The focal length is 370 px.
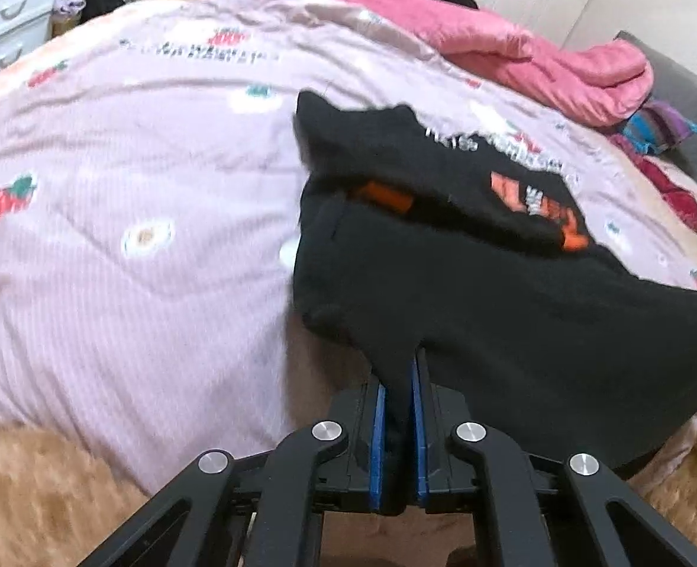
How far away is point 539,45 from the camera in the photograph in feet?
3.158

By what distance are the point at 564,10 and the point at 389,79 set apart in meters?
2.800

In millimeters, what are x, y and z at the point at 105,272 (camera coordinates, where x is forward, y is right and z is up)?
(187, -150, 6)

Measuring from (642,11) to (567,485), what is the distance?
3.006 meters

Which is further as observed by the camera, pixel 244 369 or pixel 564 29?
pixel 564 29

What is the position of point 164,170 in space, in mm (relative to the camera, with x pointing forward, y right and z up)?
(259, -151, 88)

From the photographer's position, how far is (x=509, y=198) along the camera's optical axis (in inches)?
15.33

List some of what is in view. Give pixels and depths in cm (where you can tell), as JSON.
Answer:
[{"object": "small black garment", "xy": [516, 323]}, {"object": "lilac quilt", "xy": [102, 228], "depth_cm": 20.4}]

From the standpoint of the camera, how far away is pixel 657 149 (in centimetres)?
104.7

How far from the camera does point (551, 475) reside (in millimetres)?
64

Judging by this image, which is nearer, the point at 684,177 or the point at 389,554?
the point at 389,554

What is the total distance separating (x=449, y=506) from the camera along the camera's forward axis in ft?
0.205

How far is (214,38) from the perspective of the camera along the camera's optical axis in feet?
1.554

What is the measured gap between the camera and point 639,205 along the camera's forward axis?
0.623m

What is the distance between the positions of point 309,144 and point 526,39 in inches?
42.11

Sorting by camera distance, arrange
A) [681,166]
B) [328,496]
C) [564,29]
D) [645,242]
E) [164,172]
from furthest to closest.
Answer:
[564,29] > [681,166] > [645,242] > [164,172] > [328,496]

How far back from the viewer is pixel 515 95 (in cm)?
93.4

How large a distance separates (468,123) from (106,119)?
20.75 inches
